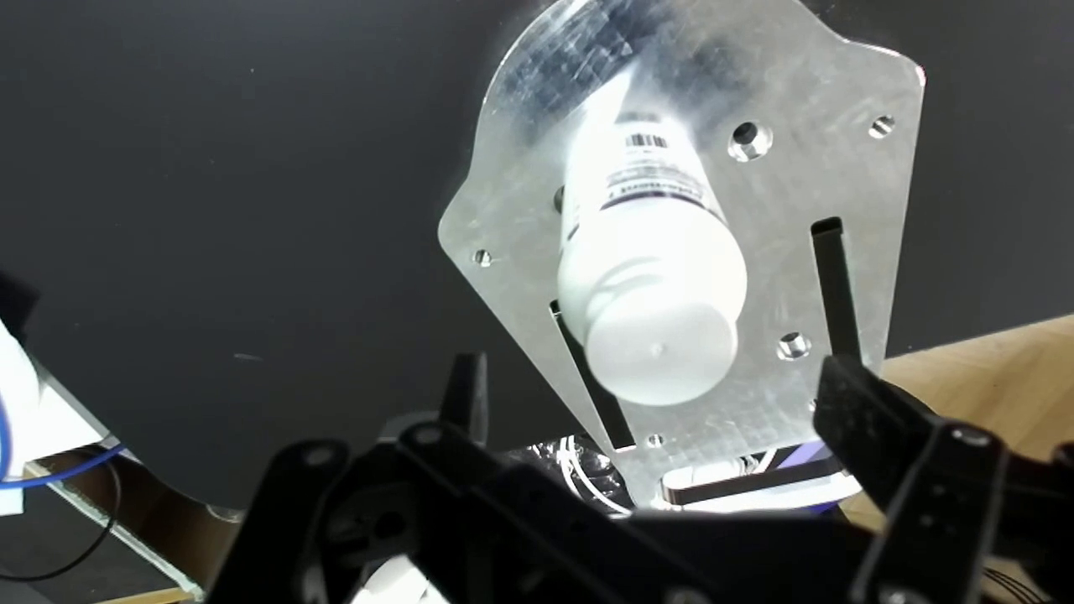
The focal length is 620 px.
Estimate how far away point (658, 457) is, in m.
0.328
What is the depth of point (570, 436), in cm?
34.2
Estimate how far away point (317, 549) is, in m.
0.086
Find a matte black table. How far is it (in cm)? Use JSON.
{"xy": [251, 210], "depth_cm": 27.9}
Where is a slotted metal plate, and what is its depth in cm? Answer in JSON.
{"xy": [865, 168], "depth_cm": 23.2}
